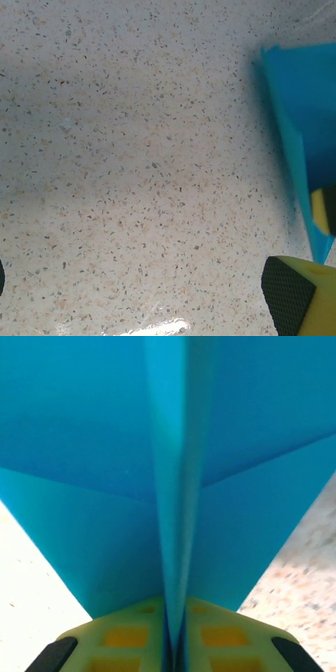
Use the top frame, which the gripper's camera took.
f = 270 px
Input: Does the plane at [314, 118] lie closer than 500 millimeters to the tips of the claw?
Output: yes
